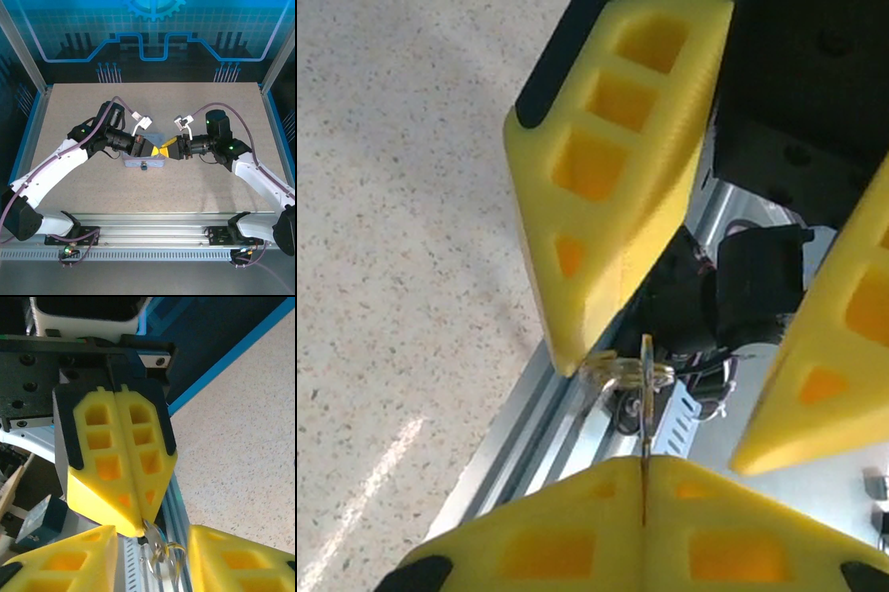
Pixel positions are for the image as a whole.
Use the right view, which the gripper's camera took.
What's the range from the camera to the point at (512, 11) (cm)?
About 49.0 cm.
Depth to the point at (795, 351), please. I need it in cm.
Approximately 8.5 cm.
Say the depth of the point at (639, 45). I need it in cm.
Depth: 10.5 cm.
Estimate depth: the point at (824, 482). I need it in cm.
Approximately 67.7 cm.
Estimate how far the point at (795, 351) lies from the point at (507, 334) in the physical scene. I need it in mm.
It comes to 350 mm.
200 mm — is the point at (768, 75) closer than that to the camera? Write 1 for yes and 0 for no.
1
